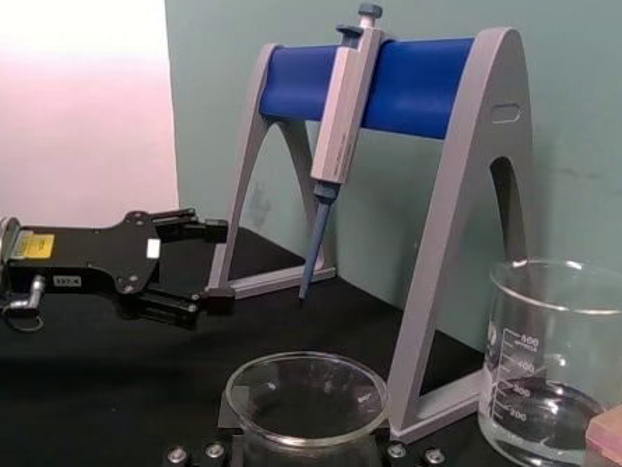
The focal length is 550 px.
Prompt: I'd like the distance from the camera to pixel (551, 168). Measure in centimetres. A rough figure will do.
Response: approx. 43 centimetres

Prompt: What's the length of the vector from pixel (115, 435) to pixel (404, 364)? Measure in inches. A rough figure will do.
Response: approx. 8 inches

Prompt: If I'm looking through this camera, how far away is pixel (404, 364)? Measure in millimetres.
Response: approx. 375 millimetres

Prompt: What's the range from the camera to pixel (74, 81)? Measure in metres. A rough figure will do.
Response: approx. 0.97 metres

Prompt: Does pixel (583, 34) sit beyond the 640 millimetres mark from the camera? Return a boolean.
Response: false

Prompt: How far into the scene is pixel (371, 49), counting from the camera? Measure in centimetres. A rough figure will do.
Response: approx. 41 centimetres

